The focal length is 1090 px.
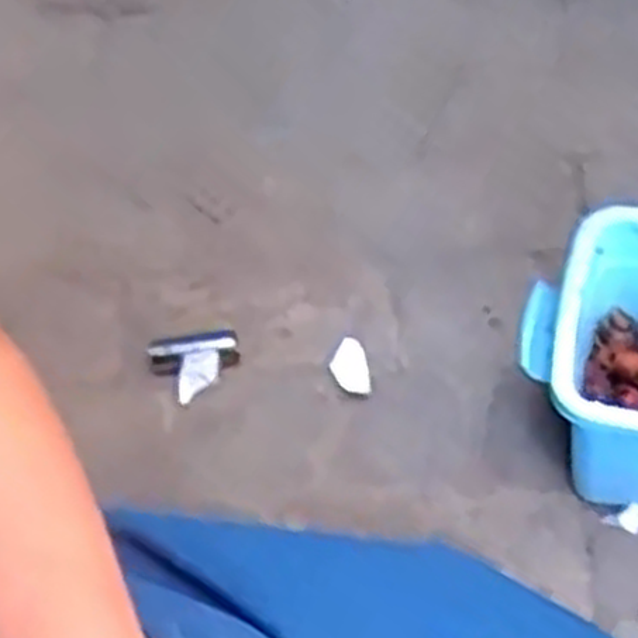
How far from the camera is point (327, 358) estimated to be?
3.175 ft

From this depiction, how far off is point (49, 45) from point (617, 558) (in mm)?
847

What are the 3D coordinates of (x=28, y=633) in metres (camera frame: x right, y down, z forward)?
(-0.071, 0.077, 0.268)

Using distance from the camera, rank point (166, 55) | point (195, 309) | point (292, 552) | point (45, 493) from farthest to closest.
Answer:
point (166, 55) > point (195, 309) > point (292, 552) > point (45, 493)

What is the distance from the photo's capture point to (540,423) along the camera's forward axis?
0.882 m

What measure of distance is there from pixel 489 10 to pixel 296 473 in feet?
1.848

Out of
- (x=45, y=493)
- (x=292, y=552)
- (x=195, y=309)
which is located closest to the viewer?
(x=45, y=493)

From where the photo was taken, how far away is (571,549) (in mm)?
825

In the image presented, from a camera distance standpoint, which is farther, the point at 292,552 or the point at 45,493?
the point at 292,552

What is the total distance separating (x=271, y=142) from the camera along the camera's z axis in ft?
3.692

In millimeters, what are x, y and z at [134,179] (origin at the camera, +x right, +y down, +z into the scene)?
(-178, -134, 1119)

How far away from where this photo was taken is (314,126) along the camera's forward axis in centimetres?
114.6

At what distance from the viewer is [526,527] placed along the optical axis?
0.847 metres

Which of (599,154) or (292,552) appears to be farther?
(599,154)

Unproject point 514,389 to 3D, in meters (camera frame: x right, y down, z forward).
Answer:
(0.165, 0.059, 0.904)

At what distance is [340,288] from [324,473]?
20.6 cm

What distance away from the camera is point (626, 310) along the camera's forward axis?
87.3cm

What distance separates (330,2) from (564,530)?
671 millimetres

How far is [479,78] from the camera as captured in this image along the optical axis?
1.132 meters

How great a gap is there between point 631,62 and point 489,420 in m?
0.421

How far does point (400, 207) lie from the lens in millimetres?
1034

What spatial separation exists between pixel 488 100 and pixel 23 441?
2.818ft
